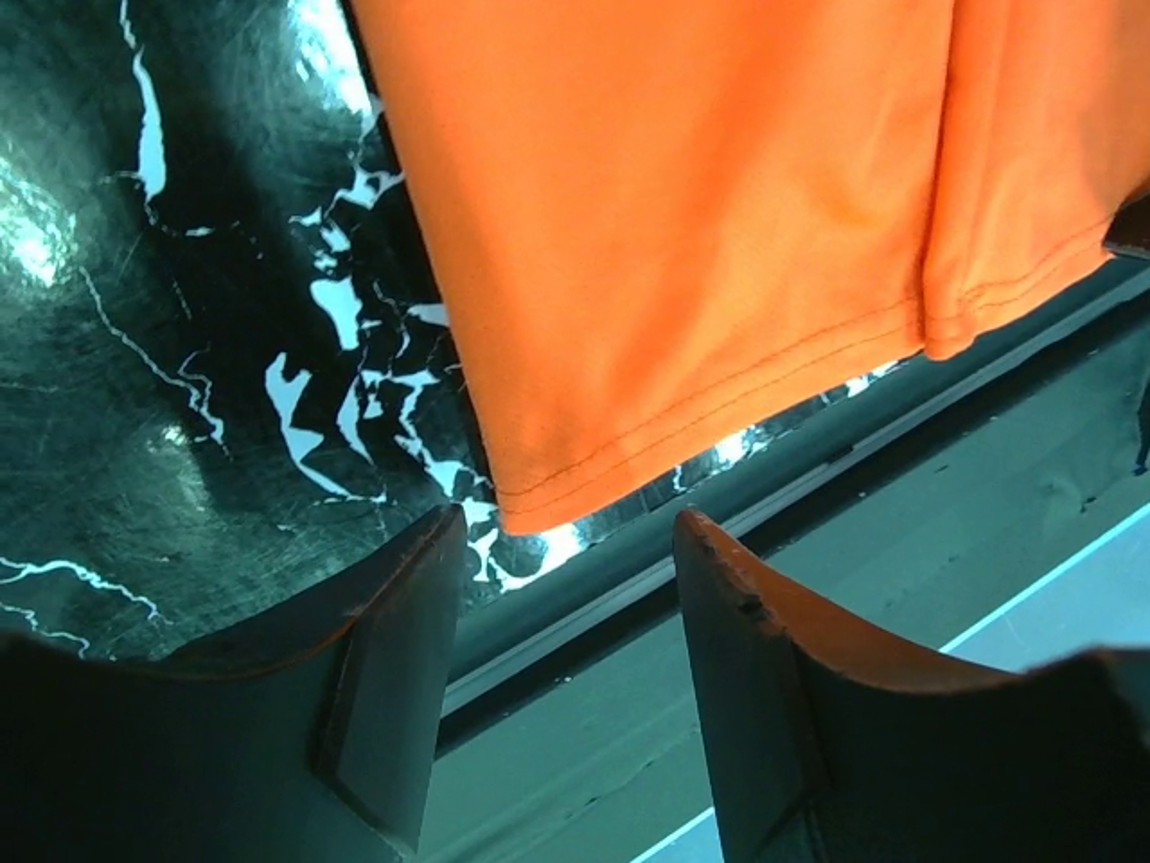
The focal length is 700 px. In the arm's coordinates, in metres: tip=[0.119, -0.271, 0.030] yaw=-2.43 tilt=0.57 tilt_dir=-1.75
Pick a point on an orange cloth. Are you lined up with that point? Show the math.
Orange cloth: at (689, 205)
Where the gripper would land: (544, 498)
Gap right in the image ≈ 0.034 m
Gap up in the image ≈ 0.061 m
Image right, in the arm's axes = (cos(yaw), sin(yaw)) = (cos(-2.43), sin(-2.43)) = (-0.757, -0.653)
Image up, in the arm's axes = (-sin(yaw), cos(yaw)) = (0.653, -0.757)
Move = gap right · image right + gap up · image up = 0.034 · (-0.757, -0.653) + 0.061 · (0.653, -0.757) = (0.014, -0.068) m
New position = tip + move = (0.119, -0.271) + (0.014, -0.068) = (0.133, -0.339) m
Distance to move = √(0.014² + (-0.068)²) = 0.069 m
Lined up (within 0.02 m)? 0.069 ≥ 0.02, so no
